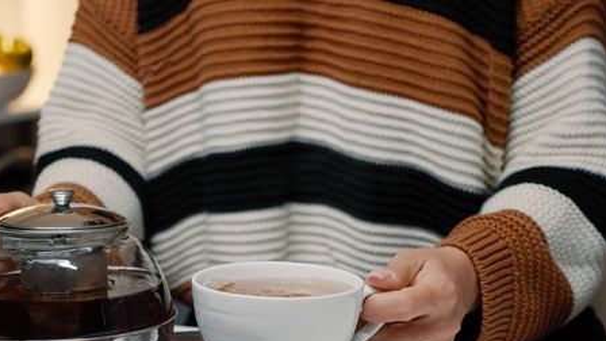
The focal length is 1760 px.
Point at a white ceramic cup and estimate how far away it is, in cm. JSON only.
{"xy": [279, 325], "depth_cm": 122.0}
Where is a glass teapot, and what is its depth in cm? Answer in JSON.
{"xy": [64, 292], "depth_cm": 128.5}
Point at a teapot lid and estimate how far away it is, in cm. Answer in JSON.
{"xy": [62, 221], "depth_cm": 128.9}
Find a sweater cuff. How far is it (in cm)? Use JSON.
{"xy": [511, 280], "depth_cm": 151.3}
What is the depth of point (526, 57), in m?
1.711
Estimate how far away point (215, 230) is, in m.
1.828
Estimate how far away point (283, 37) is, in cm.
178.9
